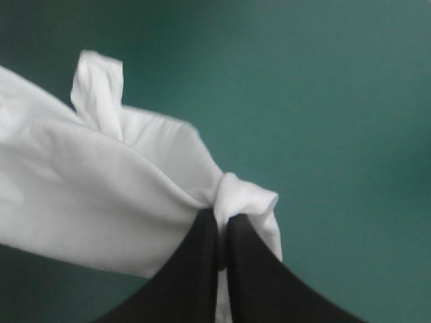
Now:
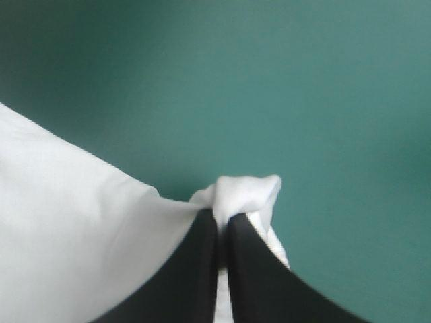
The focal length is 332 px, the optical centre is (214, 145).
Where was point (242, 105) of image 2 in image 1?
[214, 85]
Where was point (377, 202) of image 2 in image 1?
[288, 135]
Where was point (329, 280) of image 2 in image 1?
[260, 172]
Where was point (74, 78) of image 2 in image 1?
[132, 72]
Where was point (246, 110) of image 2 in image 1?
[216, 87]
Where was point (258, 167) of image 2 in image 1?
[222, 115]
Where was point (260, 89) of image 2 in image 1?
[223, 77]
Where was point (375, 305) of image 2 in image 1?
[286, 187]
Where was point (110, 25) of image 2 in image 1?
[149, 48]
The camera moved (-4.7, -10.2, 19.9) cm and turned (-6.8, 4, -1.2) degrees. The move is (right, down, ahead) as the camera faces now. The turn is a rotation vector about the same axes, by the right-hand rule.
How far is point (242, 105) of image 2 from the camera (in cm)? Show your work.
Match in image 1: (214, 85)
Lens distortion: small
With the camera's turn undone = (214, 85) rotated by (6.8, -4, 1.2) degrees = (192, 43)
Disparity in y = 43 - 105 = -62 px
Pixels from centre = 43 - 145 = -102 px
Depth = (focal length * move down - pixels from centre * move ahead) / disparity = (332 * (-10.2) - (-102) * 19.9) / (-62) = (-3386.4 - (-2029.8)) / (-62) = -1356.6 / (-62) = 21.9 cm
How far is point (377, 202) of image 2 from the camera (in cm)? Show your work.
Match in image 1: (288, 135)
Lens distortion: small
With the camera's turn undone = (288, 135) rotated by (6.8, -4, 1.2) degrees = (265, 97)
Disparity in x = 265 - 377 = -112 px
Pixels from centre = 265 - 214 = 51 px
Depth = (focal length * move right - pixels from centre * move ahead) / disparity = (332 * (-4.7) - 51 * 19.9) / (-112) = (-1560.4 - 1014.9) / (-112) = -2575.3 / (-112) = 23.0 cm
